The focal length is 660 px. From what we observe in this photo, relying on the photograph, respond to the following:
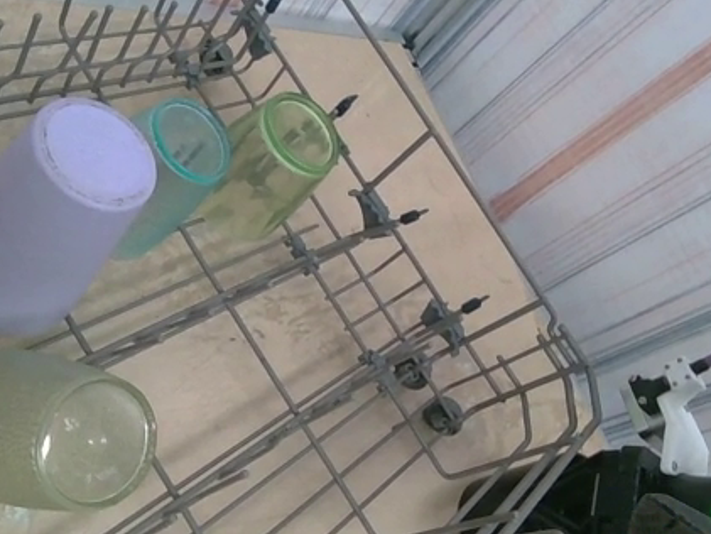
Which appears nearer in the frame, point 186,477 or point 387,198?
point 186,477

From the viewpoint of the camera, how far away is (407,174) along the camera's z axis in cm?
72.9

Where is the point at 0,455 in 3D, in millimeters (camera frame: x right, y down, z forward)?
(-148, 78, 259)

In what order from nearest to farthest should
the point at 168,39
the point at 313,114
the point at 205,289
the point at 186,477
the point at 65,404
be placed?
1. the point at 65,404
2. the point at 186,477
3. the point at 313,114
4. the point at 205,289
5. the point at 168,39

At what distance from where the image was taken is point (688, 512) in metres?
0.085

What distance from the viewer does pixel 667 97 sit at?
710mm

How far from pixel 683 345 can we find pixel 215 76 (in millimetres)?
553

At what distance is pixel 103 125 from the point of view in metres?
0.304

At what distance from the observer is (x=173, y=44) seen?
561 millimetres

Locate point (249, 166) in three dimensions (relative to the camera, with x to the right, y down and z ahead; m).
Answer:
(-0.072, -0.067, 0.441)

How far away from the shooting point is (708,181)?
691 millimetres

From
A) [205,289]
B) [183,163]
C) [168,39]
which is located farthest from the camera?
[168,39]

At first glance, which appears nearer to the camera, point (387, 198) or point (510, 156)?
point (387, 198)

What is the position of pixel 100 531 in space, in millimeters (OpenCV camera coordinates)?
(-154, 160, 377)

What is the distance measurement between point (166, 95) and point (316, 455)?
0.334 meters

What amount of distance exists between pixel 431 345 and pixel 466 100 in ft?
1.284

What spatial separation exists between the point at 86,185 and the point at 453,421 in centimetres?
38.1

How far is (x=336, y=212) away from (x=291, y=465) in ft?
0.840

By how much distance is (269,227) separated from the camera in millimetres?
486

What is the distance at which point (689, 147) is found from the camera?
2.297 ft

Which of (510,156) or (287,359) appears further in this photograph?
(510,156)

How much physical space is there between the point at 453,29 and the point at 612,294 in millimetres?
390

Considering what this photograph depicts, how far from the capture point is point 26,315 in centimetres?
34.2
